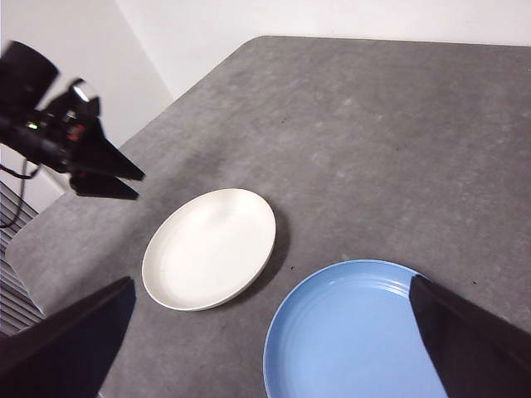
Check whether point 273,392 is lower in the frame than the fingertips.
Yes.
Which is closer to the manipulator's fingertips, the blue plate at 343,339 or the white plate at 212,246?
The blue plate.
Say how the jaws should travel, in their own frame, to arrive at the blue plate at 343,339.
Right 7.4 cm, then down 20.5 cm, then forward 20.4 cm.
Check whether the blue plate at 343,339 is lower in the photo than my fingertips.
Yes.
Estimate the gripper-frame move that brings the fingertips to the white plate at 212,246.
Left 8.5 cm, then down 18.7 cm, then forward 37.0 cm.
